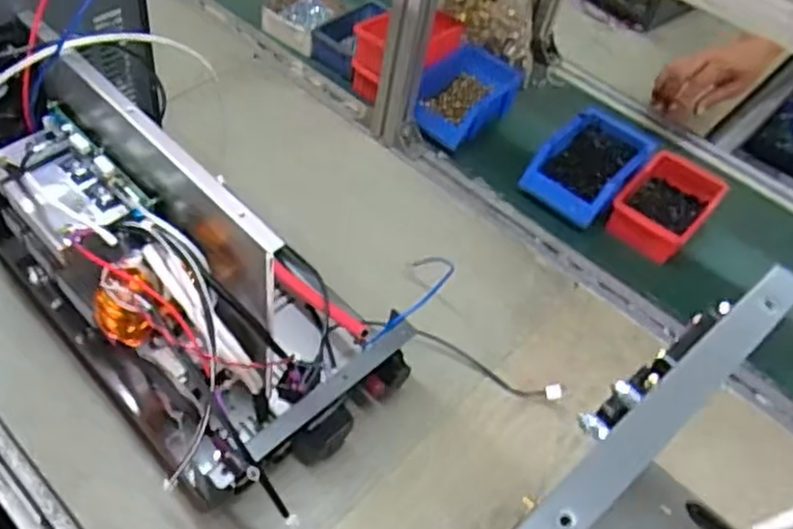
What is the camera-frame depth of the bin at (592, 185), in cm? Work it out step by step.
Opposite edges: (622, 121), (547, 207)
Actual size across the view ≈ 15.3 cm
Size in the image = sqrt((622 - 547)^2 + (207 - 121)^2) = 114 px
Focal length ≈ 720 px
Distance = focal length * actual size / size in the image = 720 * 15.3 / 114 = 96.6 cm
